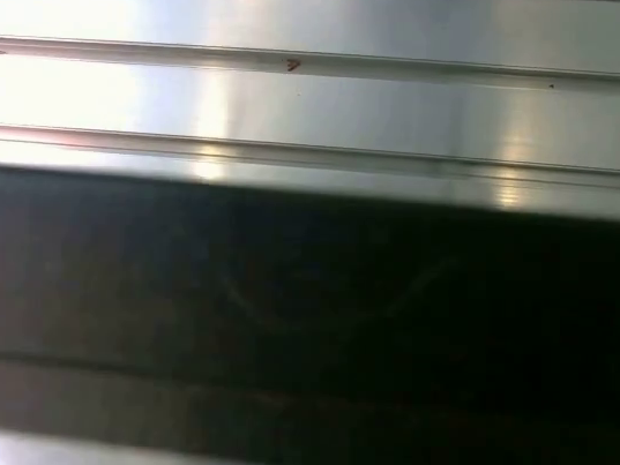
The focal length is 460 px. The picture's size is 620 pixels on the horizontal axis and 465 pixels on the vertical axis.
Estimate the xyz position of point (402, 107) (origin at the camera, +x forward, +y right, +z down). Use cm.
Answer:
(19.6, 3.9, -5.3)

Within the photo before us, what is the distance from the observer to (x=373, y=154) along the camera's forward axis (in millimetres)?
197

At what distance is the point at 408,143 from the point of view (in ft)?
0.643

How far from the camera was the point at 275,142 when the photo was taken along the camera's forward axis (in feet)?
0.644

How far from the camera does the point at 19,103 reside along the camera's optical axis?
19.7 cm

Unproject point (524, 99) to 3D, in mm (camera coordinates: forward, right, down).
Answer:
(194, 91, -56)

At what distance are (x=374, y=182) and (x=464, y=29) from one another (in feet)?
0.246

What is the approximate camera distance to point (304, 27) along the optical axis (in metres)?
0.196

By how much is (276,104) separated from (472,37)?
88mm

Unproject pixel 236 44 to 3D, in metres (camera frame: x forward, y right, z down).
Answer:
(0.196, -0.032, -0.082)

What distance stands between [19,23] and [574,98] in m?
0.242

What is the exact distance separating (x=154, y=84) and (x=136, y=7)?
3.4cm

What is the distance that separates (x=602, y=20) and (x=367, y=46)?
0.097 m

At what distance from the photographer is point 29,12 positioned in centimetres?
19.6

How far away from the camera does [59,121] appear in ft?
0.645

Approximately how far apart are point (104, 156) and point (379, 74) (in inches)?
4.89

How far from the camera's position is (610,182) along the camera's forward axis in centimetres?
19.1

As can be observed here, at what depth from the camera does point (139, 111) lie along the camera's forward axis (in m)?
0.198
